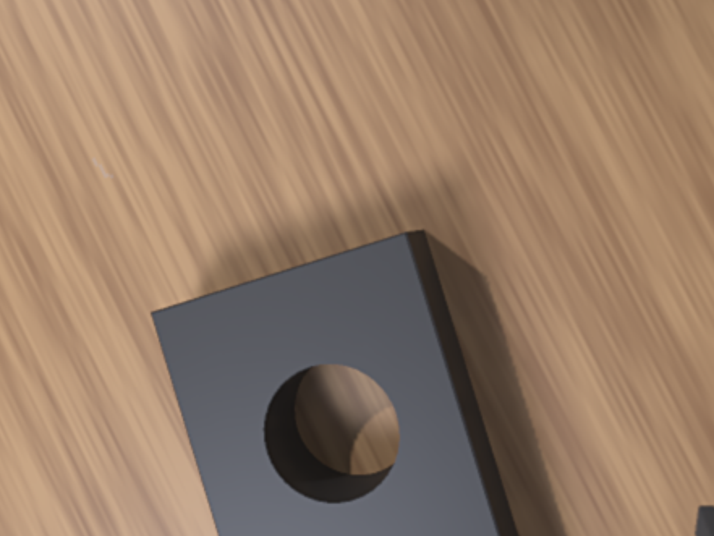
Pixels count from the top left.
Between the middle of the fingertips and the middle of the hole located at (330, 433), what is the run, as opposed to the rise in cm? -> 3
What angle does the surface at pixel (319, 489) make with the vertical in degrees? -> 0
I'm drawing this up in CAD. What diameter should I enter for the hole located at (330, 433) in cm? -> 3
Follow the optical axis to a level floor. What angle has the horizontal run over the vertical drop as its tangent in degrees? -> 15
